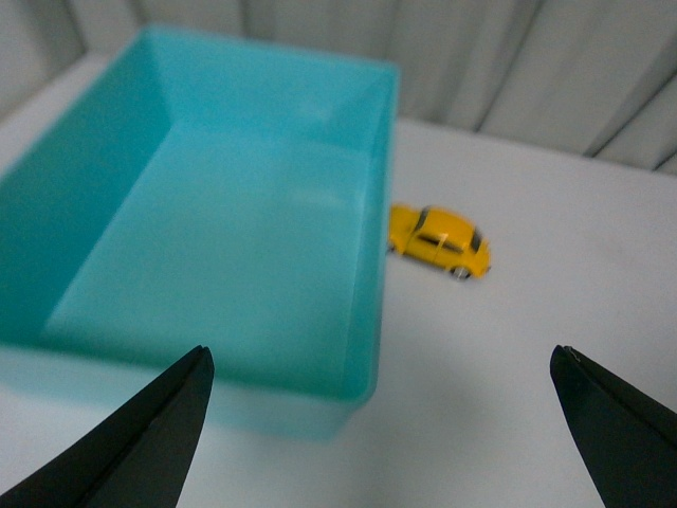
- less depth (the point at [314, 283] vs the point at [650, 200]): the point at [314, 283]
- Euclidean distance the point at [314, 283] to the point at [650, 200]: 403 mm
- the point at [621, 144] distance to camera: 493 mm
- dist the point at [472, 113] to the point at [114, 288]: 422 mm
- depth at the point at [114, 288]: 331 mm
